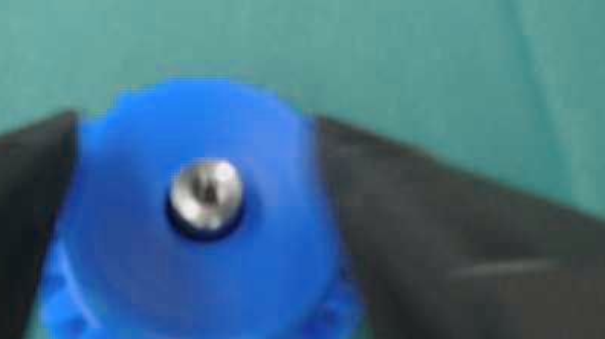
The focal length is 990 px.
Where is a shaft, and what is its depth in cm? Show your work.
Pixel: (207, 193)
Edge pixels: (205, 159), (205, 240)
Size in the image = 240 - 159 = 81 px
True size ≈ 1.4 cm
Depth = focal length * true size / size in the image = 990 * 1.4 / 81 = 17.1 cm
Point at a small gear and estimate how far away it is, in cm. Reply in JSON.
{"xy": [194, 246], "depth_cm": 16.5}
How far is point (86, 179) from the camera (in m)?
0.170
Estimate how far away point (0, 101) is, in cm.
22.6
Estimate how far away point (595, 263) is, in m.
0.095
